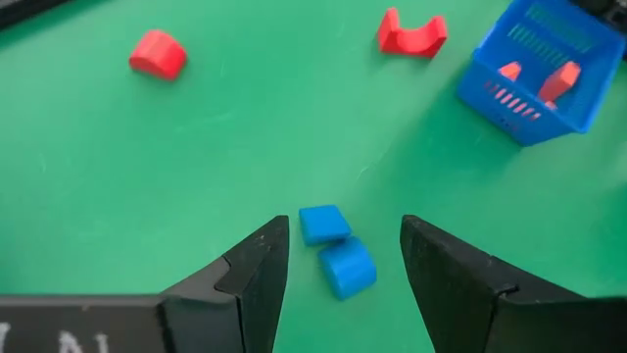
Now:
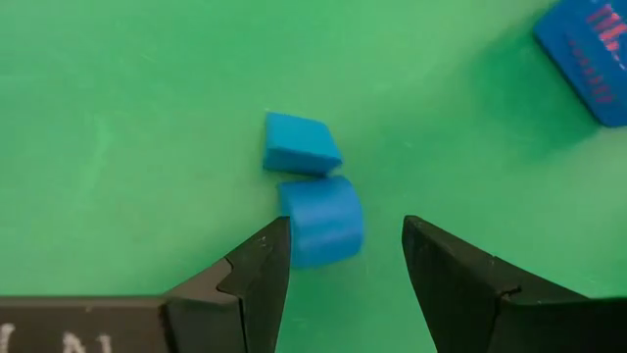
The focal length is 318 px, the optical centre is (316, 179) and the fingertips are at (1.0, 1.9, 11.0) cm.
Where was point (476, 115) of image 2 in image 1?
[430, 166]
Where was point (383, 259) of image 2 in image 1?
[391, 284]
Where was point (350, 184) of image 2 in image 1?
[360, 241]
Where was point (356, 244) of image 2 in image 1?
[371, 280]
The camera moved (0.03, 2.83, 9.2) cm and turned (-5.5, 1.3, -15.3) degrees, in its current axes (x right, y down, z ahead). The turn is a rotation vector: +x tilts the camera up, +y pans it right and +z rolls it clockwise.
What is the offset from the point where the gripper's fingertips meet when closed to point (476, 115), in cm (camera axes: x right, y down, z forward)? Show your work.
In image 1: (430, 166)
Lens distortion: small
Corrected for the turn = (430, 166) rotated by (5.5, -1.3, 15.3) degrees = (426, 165)
Parallax in x = 426 - 476 = -50 px
Pixels from centre = 426 - 316 = 110 px
Depth = (focal length * move right - pixels from centre * move ahead) / parallax = (318 * 0.03 - 110 * 9.2) / (-50) = (9.54 - 1012) / (-50) = -1002.46 / (-50) = 20.0 cm
Right of the camera: about 10.2 cm
Down from the camera: about -4.1 cm
Offset = (right, down, depth) - fingertips = (10.2, -4.1, 20.0) - (1.0, 1.9, 11.0) = (9.2, -6.0, 9.0) cm
Between the fingers? no
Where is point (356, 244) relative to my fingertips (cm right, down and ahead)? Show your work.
In image 1: (371, 280)
Lens distortion: small, but the parallax is too slight for a reliable depth
Depth by eye: about 13.3 cm
Right of the camera = (x - centre x) * depth / focal length = (356 - 316) * 13.3 / 318 = 1.7 cm
Down from the camera = (y - centre y) * depth / focal length = (244 - 179) * 13.3 / 318 = 2.7 cm
Offset = (right, down, depth) - fingertips = (1.7, 2.7, 13.3) - (1.0, 1.9, 11.0) = (0.7, 0.8, 2.3) cm
Between the fingers? no
